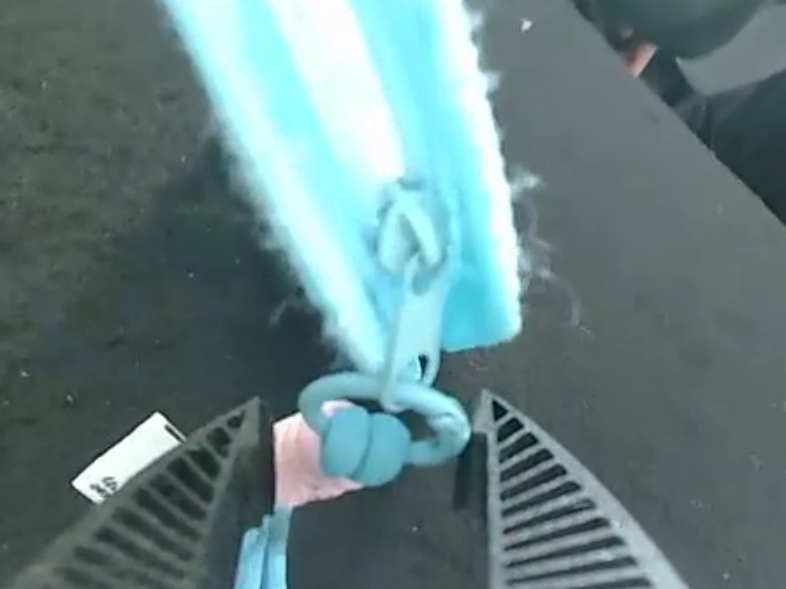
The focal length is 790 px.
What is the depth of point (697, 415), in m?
0.30
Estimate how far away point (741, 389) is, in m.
0.32
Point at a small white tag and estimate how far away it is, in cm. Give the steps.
Position in the image: (129, 456)
Edges: (82, 494), (172, 424)
Apparent size = √((172 - 82)² + (494 - 424)²) = 114 px
Real size ≈ 3.0 cm
Distance = focal length · real size / apparent size = 790 · 3.0 / 114 = 20.8 cm
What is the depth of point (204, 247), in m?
0.26
